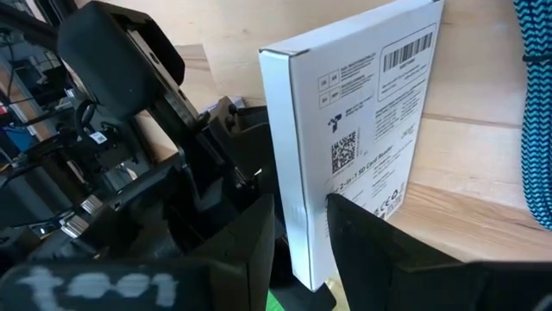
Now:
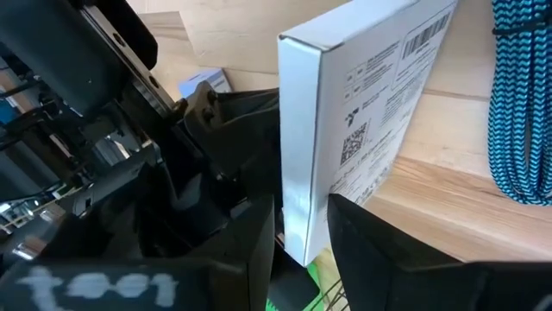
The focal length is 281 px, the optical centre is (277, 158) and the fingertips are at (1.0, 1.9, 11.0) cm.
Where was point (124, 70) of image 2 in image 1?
[158, 83]
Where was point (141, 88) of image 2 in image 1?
[170, 100]
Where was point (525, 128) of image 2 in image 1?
out of view
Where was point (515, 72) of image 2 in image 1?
[549, 97]
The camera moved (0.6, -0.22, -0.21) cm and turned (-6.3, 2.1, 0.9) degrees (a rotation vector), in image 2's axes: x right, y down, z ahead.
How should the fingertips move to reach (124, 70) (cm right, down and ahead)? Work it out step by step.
In image 1: (158, 83)
Lens distortion: too large to triangulate
Depth by eye ≈ 10.5 cm
Right of the camera = (x - centre x) · depth / focal length = (124 - 277) · 10.5 / 281 = -5.7 cm
Down from the camera = (y - centre y) · depth / focal length = (70 - 158) · 10.5 / 281 = -3.3 cm
From the fingertips = (right, down, depth) - fingertips = (-5.7, -3.3, 10.5) - (1.0, 1.9, 11.0) = (-6.7, -5.2, -0.5) cm
If I closed now, would that point be between the fingertips? no
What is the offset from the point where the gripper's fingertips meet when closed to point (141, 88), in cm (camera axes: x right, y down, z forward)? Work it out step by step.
In image 1: (170, 100)
Lens distortion: too large to triangulate
Depth by eye ≈ 11.5 cm
Right of the camera = (x - centre x) · depth / focal length = (141 - 277) · 11.5 / 281 = -5.6 cm
Down from the camera = (y - centre y) · depth / focal length = (88 - 158) · 11.5 / 281 = -2.9 cm
From the fingertips = (right, down, depth) - fingertips = (-5.6, -2.9, 11.5) - (1.0, 1.9, 11.0) = (-6.6, -4.8, 0.5) cm
If I closed now, would that point be between the fingertips? no
